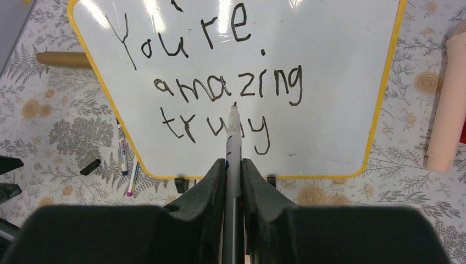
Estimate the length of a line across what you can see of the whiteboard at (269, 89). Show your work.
Actual span: about 34.6 cm
Endpoints: (104, 89), (382, 89)
Span in the image = 382 - 104 = 278 px
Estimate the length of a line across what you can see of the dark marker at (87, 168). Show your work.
Actual span: about 4.3 cm
Endpoints: (81, 174), (100, 160)
Span in the image = sqrt((100 - 81)^2 + (174 - 160)^2) = 24 px
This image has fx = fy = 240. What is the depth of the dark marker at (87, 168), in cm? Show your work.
Depth = focal length * actual span / span in the image = 240 * 4.3 / 24 = 43.0 cm
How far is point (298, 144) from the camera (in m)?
0.33
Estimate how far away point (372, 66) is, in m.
0.26
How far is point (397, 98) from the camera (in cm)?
38.3
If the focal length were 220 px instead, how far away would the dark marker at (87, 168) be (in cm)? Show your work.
Depth = focal length * actual span / span in the image = 220 * 4.3 / 24 = 39.4 cm
